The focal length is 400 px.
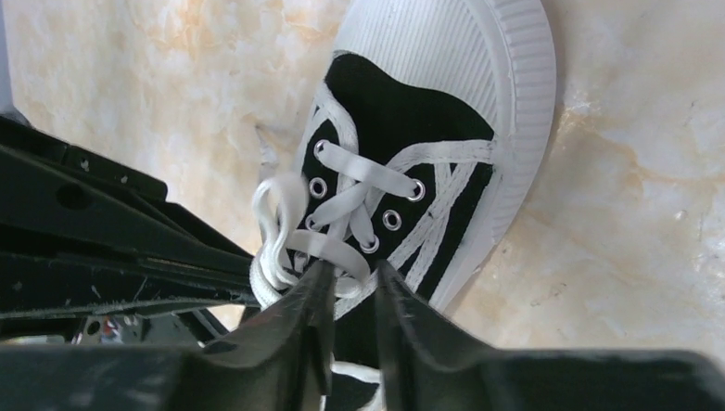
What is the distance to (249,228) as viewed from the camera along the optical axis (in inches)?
11.24

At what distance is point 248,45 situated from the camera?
0.25 metres

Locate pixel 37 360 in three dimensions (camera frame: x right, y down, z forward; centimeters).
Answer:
(-2.7, 1.3, 3.3)

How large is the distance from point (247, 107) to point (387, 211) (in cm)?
14.7

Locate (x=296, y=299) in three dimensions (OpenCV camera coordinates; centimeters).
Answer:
(-1.7, 2.4, 10.2)

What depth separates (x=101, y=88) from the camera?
36.9 centimetres

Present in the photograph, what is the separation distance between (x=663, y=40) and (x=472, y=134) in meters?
0.07

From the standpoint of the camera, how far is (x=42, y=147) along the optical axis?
144mm

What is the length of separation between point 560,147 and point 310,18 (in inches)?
5.65

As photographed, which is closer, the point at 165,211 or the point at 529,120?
the point at 529,120

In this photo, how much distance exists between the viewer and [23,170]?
110 mm

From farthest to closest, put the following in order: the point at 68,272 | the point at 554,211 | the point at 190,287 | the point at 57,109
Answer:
the point at 57,109, the point at 554,211, the point at 190,287, the point at 68,272

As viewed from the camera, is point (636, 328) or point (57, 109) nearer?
point (636, 328)

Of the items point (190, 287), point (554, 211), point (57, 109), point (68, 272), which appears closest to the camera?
point (68, 272)

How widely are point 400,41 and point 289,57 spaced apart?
105 mm

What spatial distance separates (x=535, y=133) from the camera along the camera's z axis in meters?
0.14

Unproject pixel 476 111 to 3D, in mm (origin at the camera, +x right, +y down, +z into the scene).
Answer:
(39, -32, 137)

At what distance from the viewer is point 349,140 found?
160mm

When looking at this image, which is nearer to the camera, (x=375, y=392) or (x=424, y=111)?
(x=424, y=111)

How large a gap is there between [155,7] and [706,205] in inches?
13.57

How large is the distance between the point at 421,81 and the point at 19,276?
0.14 meters

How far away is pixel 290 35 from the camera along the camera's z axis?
22.6cm

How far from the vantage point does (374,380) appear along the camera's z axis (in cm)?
17.8
